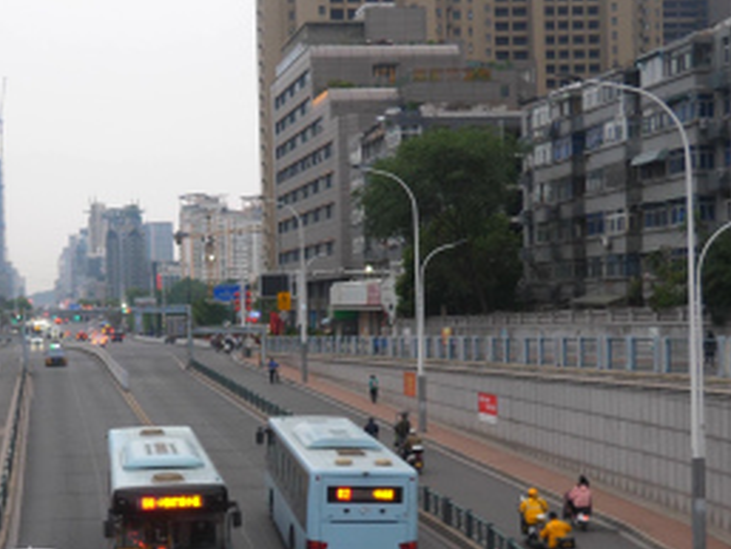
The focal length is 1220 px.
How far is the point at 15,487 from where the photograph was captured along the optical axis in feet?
126

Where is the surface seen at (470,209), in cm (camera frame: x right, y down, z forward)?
(654, -411, 8187)

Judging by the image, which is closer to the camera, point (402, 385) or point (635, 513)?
point (635, 513)

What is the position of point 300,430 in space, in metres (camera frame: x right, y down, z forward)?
(-1.55, 3.69, 28.78)

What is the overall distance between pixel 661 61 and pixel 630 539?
46.5m

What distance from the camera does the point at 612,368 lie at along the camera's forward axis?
3922cm

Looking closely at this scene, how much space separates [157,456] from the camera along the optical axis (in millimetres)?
24790

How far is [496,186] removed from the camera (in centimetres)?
8226

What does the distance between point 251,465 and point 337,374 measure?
29.7 metres

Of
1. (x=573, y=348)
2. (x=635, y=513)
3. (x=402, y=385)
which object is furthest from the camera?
(x=402, y=385)

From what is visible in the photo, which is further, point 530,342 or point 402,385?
point 402,385

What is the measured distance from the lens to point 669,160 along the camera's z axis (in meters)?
71.2

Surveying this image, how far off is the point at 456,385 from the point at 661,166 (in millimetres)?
24994

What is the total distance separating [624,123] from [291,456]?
51470 millimetres

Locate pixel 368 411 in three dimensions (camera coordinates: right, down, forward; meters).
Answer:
(0.08, 6.66, 60.03)

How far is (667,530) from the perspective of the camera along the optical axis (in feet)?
106

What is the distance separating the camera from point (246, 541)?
3113 centimetres

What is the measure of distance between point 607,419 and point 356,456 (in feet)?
50.3

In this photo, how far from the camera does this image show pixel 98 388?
71118 millimetres

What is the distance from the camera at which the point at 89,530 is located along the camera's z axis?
1273 inches

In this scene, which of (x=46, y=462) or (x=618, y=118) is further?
(x=618, y=118)

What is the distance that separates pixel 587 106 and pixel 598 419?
146ft

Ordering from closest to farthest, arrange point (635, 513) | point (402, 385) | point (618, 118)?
1. point (635, 513)
2. point (402, 385)
3. point (618, 118)
